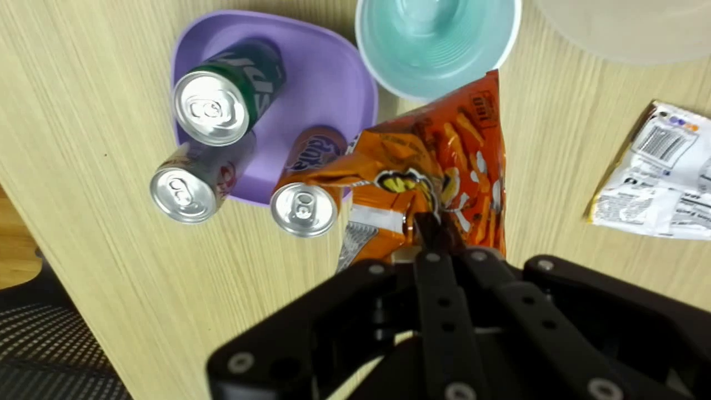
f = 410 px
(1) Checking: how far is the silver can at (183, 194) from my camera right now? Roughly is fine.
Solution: 30 centimetres
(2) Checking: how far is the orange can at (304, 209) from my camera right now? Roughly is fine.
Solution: 32 centimetres
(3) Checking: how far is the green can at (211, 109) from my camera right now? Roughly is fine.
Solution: 28 centimetres
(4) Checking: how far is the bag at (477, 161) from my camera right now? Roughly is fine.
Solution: 17 centimetres
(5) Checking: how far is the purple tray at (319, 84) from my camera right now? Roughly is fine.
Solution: 38 centimetres
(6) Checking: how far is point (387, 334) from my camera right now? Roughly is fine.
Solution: 13 centimetres
